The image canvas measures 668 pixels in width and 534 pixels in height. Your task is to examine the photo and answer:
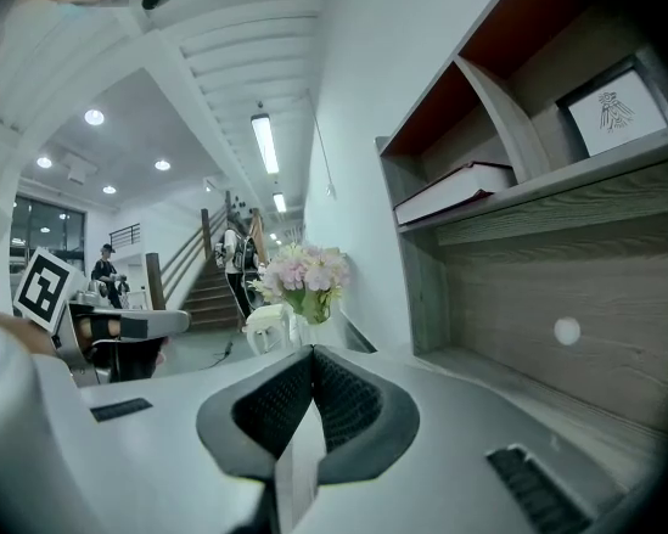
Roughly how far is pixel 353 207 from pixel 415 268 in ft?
2.614

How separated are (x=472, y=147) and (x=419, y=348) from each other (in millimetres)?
504

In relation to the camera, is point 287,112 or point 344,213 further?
point 287,112

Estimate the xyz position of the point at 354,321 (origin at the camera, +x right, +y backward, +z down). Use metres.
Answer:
(0.190, -1.633, 0.494)

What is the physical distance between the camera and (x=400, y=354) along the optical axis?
495 millimetres

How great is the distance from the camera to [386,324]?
976 mm

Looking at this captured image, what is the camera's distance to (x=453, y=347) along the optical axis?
45.6 cm

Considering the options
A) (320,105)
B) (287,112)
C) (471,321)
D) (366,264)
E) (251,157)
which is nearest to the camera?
(471,321)

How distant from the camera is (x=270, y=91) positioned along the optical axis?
1383 millimetres

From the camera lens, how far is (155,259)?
1931 millimetres

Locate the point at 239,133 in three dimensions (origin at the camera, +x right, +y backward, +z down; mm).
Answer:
(-1189, -1844, -1726)

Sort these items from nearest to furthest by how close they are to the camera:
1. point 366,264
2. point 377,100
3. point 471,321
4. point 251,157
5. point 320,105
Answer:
1. point 471,321
2. point 377,100
3. point 366,264
4. point 320,105
5. point 251,157

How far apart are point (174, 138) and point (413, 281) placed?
3.218 metres

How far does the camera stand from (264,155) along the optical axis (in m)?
1.986

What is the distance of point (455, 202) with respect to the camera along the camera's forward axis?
244mm

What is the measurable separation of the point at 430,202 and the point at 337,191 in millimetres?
1211

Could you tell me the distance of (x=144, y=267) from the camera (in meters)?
1.821

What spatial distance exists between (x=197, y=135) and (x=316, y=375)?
2.579 m

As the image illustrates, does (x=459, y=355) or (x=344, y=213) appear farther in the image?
(x=344, y=213)

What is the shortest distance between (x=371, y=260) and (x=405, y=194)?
60.5 centimetres

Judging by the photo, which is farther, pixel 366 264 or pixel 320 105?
pixel 320 105

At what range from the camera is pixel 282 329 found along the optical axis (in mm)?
1269

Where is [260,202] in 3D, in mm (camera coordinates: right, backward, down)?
(-1488, -3463, -1329)
